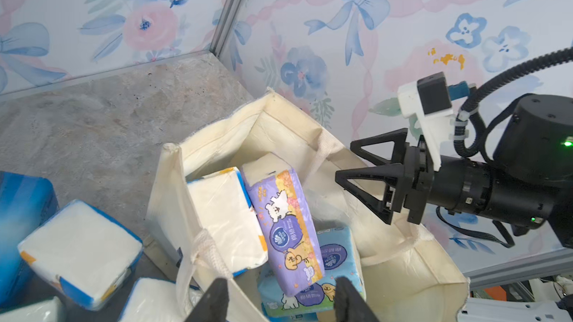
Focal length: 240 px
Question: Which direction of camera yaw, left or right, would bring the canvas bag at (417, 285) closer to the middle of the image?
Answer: right

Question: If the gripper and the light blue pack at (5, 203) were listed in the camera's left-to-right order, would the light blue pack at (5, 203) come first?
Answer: yes

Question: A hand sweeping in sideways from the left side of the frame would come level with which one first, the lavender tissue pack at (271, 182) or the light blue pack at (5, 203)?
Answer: the light blue pack

